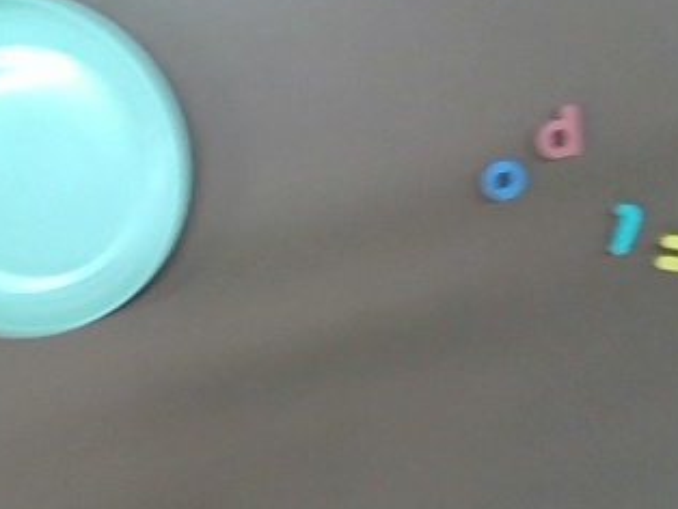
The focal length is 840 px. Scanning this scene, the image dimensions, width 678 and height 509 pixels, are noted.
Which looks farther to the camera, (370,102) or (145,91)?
(370,102)

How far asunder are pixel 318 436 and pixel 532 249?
0.616 feet

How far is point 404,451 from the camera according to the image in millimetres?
569

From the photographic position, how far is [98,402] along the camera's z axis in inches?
21.04

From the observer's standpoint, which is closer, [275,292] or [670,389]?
[275,292]

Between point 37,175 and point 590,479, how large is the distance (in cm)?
42.5

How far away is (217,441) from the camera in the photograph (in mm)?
550

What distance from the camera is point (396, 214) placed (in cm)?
53.5

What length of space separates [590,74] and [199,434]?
34.0 centimetres

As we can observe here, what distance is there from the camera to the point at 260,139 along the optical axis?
0.515 metres

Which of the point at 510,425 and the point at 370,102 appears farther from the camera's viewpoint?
the point at 510,425

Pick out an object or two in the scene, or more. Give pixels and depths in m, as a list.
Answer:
- round pale mint-green plate (9,164): 0.493 m

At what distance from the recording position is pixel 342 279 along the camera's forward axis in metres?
0.539

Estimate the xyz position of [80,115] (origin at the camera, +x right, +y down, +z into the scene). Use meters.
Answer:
(-0.153, -0.082, 0.492)

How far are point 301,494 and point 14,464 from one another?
0.193 m

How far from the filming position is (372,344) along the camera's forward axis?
550 millimetres

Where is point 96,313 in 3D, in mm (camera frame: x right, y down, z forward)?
(-148, 36, 502)

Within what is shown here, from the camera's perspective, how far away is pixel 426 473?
1.885 feet
